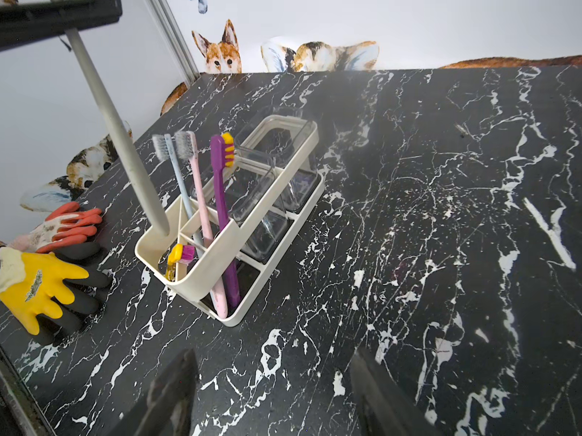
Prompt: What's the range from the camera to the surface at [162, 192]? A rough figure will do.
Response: Estimated at 44 cm.

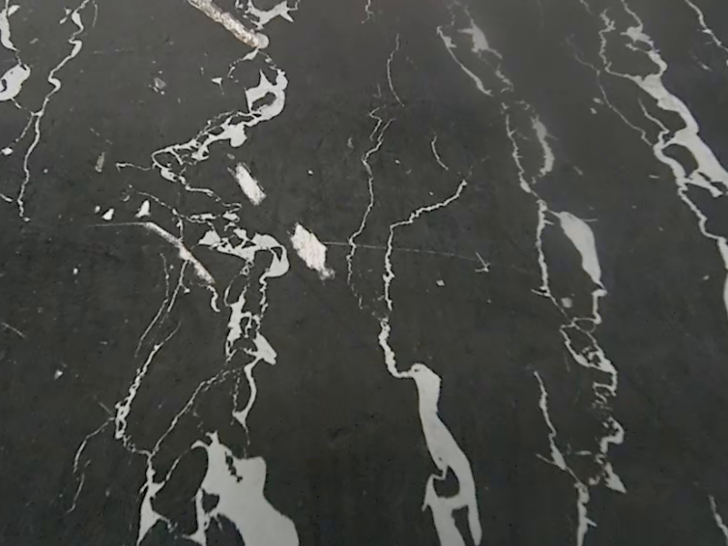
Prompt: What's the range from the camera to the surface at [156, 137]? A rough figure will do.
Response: Estimated at 23 cm.

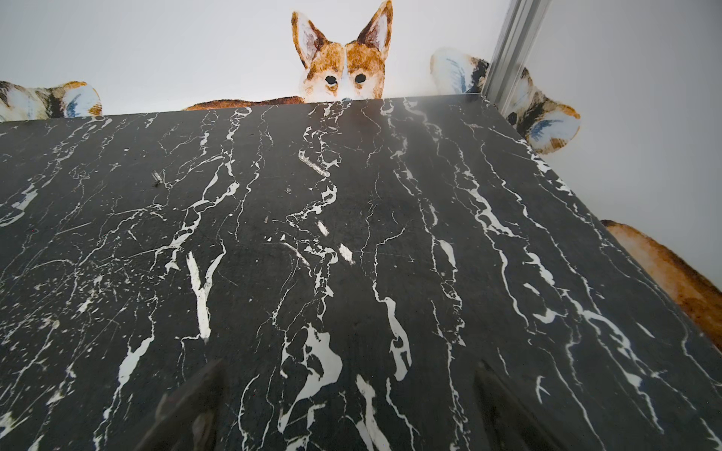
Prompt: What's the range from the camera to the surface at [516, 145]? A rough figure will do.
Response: Estimated at 31 cm.

